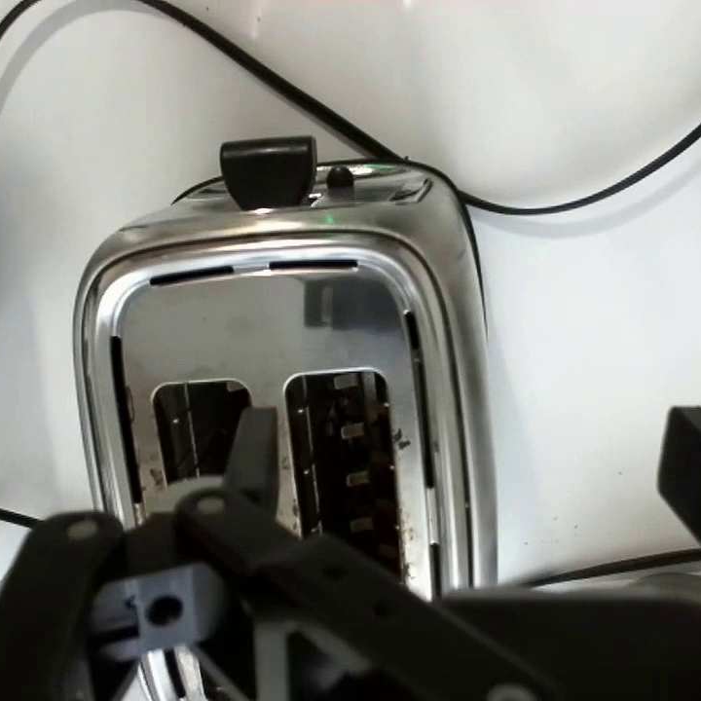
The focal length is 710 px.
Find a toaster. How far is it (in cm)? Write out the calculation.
Location: (282, 295)
Endpoints: (78, 384), (484, 361)
Size in pixels = √((484 - 78)² + (384 - 361)²) = 407 px
Real size ≈ 15.0 cm
Distance from the camera = focal length × real size / size in pixels = 710 × 15.0 / 407 = 26.2 cm
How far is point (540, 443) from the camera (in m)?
0.437
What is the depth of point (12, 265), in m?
0.440
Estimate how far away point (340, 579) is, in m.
0.090
